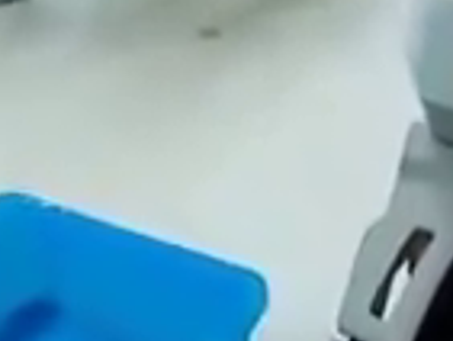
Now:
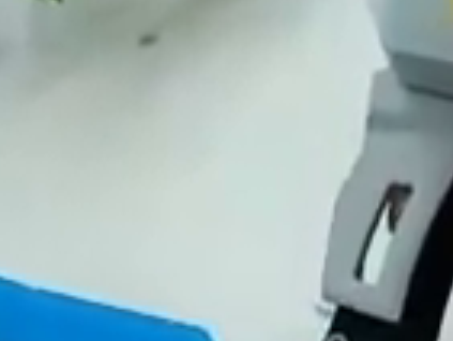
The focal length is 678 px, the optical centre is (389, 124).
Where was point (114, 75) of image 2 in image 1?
[174, 58]
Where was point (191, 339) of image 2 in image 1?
[244, 281]
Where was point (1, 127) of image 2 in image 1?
[59, 88]
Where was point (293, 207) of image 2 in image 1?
[341, 197]
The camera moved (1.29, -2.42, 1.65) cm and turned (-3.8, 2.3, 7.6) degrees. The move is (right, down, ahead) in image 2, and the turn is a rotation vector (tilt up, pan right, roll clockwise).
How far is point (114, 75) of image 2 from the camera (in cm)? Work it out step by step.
In image 1: (174, 58)
Lens distortion: too large to triangulate
Depth: about 49.3 cm
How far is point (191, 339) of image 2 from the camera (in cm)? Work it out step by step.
In image 1: (244, 281)
Lens distortion: too large to triangulate
Depth: about 20.3 cm
